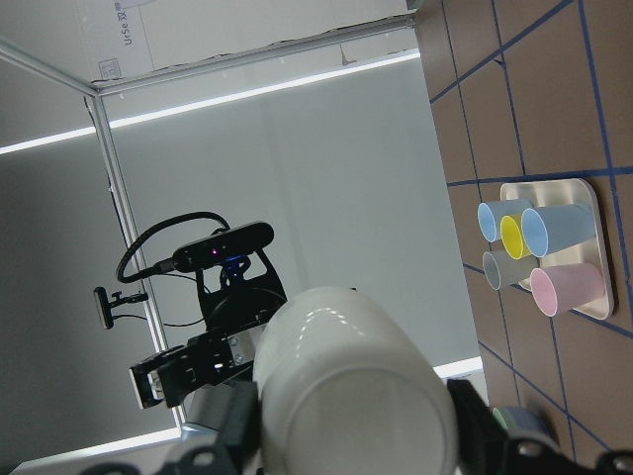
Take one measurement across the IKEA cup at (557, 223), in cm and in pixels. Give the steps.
Physical size ≈ 6.5 cm
Edges: (555, 206), (561, 249)
Apparent size = √((561 - 555)² + (249 - 206)²) = 43 px
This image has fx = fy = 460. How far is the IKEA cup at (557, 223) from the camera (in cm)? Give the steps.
Distance from the camera = focal length × physical size / apparent size = 460 × 6.5 / 43 = 69.5 cm
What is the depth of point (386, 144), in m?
2.028
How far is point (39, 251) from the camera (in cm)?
206.8
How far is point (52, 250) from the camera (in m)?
2.066
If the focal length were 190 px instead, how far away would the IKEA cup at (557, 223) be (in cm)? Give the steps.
Distance from the camera = focal length × physical size / apparent size = 190 × 6.5 / 43 = 28.7 cm
